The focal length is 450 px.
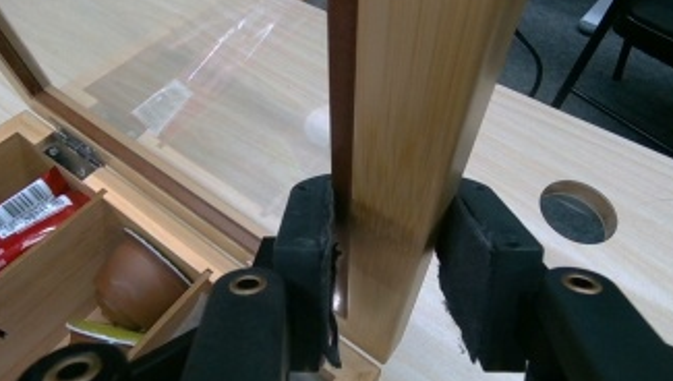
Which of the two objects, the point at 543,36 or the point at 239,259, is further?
the point at 543,36

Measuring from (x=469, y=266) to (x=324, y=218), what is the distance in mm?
28

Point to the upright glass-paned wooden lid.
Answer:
(427, 90)

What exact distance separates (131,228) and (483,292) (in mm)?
182

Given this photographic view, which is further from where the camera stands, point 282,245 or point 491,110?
point 491,110

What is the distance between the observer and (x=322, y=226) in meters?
0.079

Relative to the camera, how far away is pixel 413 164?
0.253ft

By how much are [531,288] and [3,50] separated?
247 mm

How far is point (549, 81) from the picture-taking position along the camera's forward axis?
1285 millimetres

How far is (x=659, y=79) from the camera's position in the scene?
4.228 ft

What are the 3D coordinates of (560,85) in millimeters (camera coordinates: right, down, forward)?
(648, -303, 1277)

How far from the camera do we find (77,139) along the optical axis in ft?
0.753

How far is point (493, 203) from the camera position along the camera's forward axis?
0.284 feet

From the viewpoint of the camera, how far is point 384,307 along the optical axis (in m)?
0.129

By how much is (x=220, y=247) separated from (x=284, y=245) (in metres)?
0.130

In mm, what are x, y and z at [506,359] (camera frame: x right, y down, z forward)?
(30, 30, 79)

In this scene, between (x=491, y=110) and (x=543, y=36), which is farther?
(x=543, y=36)

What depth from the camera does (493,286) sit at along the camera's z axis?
0.074m
